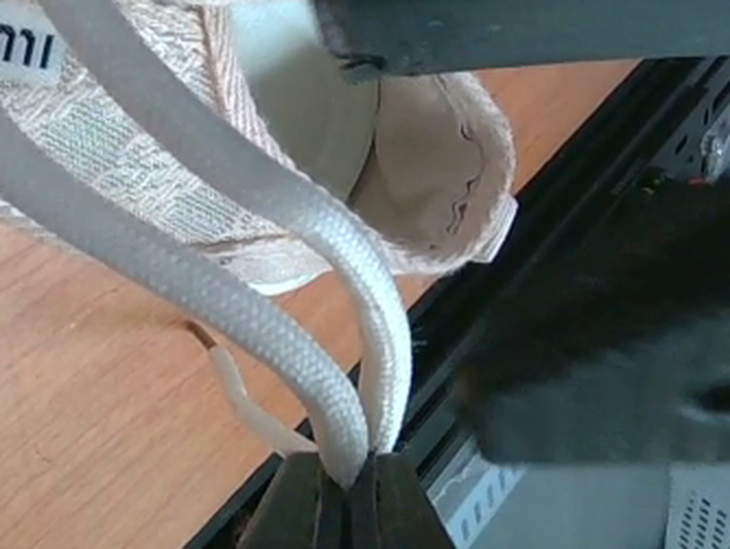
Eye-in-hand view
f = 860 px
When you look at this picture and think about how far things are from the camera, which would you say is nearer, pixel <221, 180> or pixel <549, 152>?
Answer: pixel <221, 180>
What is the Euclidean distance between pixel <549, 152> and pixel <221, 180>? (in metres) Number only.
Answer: 0.327
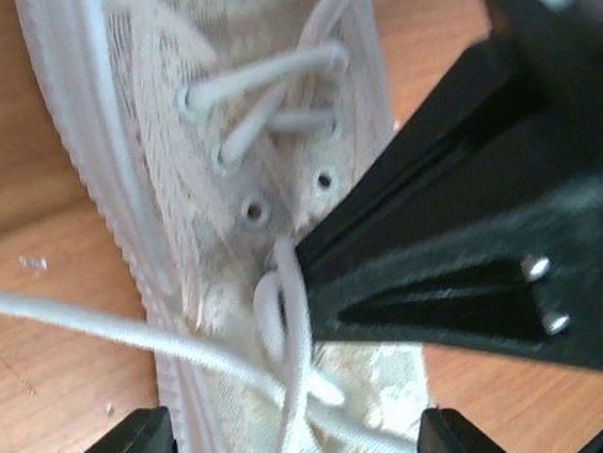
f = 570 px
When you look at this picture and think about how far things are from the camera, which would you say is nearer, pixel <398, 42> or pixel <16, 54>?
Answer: pixel <16, 54>
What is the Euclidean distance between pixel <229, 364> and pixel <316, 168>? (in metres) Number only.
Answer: 0.059
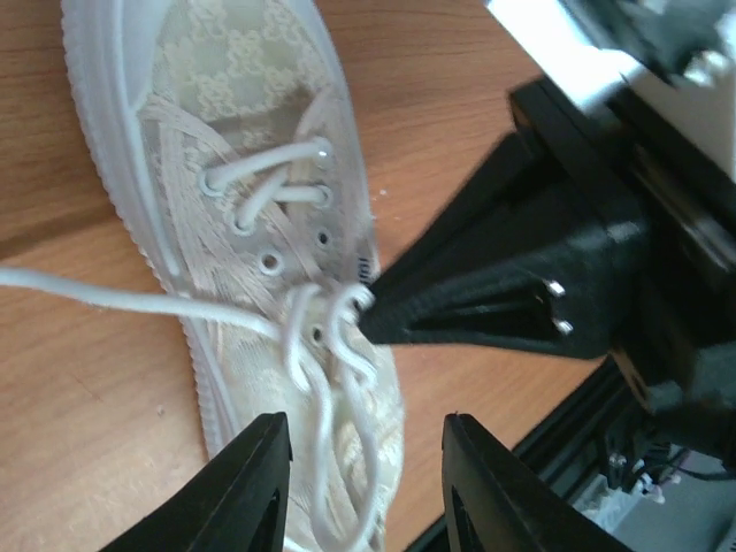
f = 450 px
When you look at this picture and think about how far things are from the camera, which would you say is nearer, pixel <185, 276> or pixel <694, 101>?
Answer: pixel <694, 101>
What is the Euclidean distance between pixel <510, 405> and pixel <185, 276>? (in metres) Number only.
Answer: 0.260
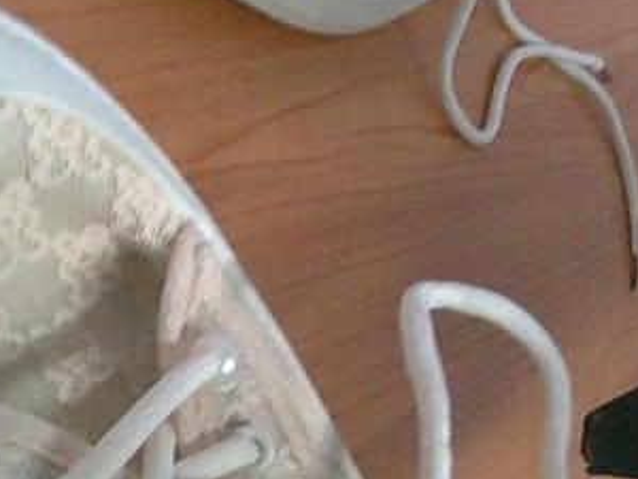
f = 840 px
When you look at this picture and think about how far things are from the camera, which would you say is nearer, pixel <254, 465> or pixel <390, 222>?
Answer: pixel <254, 465>
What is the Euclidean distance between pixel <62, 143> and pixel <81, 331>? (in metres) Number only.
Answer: 0.033
